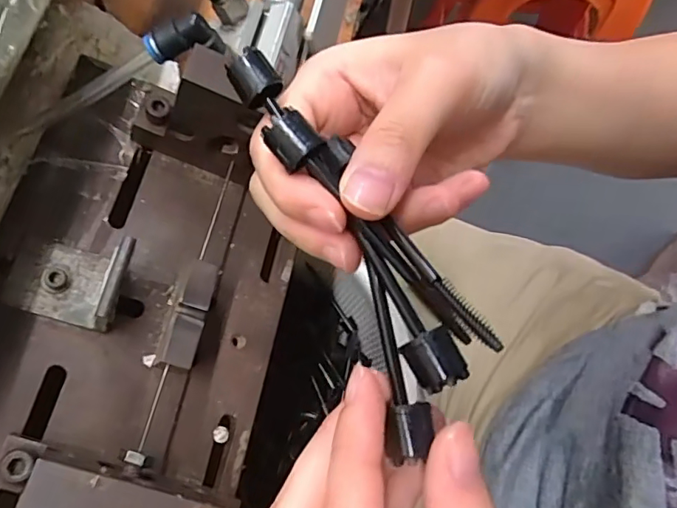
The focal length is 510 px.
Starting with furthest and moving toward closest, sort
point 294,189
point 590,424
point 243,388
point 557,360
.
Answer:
1. point 557,360
2. point 590,424
3. point 243,388
4. point 294,189

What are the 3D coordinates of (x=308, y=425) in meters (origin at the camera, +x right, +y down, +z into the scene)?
(-0.030, 0.158, 0.466)

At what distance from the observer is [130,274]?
243 mm

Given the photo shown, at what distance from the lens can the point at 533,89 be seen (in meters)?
0.22

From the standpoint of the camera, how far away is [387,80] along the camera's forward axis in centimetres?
18.6

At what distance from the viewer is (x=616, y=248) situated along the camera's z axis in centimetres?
114.1

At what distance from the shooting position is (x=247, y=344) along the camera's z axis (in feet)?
0.86

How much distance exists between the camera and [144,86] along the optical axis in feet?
0.89

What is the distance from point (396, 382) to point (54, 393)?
160mm

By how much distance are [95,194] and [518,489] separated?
12.48 inches

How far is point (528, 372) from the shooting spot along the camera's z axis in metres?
0.43

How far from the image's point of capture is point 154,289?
248 millimetres

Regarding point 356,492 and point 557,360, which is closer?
point 356,492

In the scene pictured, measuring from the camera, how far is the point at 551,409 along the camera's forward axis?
1.204ft

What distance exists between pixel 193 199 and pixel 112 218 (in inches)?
1.76

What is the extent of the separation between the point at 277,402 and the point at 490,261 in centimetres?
22.6

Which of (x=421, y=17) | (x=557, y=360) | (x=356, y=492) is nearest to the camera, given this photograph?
(x=356, y=492)

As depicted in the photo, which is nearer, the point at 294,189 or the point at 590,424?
the point at 294,189

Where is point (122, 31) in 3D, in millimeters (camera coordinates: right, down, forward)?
(-134, -137, 299)

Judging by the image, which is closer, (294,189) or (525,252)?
(294,189)

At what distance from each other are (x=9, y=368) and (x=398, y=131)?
0.645 ft

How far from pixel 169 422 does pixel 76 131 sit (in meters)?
0.16

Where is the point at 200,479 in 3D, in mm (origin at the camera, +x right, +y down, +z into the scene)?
(-67, 107, 233)
